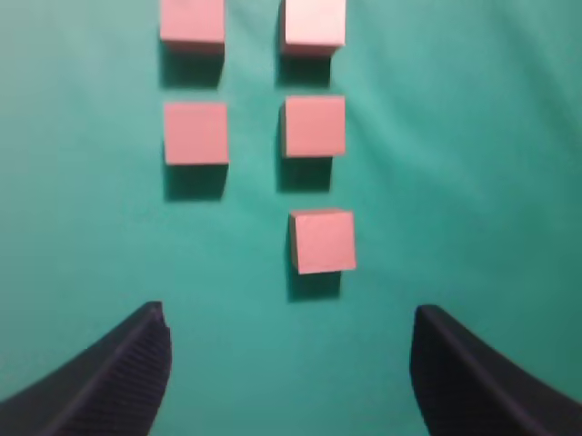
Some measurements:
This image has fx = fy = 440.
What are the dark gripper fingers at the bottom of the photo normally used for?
Grasping and holding objects.

Estimate the depth separation of the surface at (362, 71) relative to the surface at (142, 345).
15.5 centimetres

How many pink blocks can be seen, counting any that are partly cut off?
There are five pink blocks.

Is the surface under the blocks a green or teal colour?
Yes, the surface is a green-teal colour.

